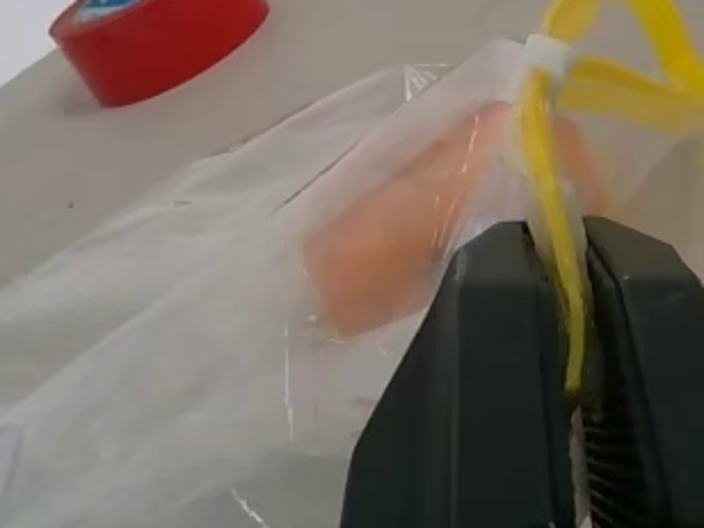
Operator: Can you tell me which is farther away, the surface at (556, 344) or the red tape roll @ (158, 14)? Format: JSON
Robot: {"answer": "red tape roll @ (158, 14)"}
Operator: How far is the surface at (145, 113) from where the picture was taken in cm? Format: JSON
Robot: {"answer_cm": 47.6}
Operator: Could you check which is nearer to the camera, the surface at (536, 323) or the surface at (142, 60)? Format: JSON
Robot: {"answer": "surface at (536, 323)"}
Operator: Is the surface at (414, 353) more than 20 cm from where the picture was taken? Format: JSON
Robot: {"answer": false}
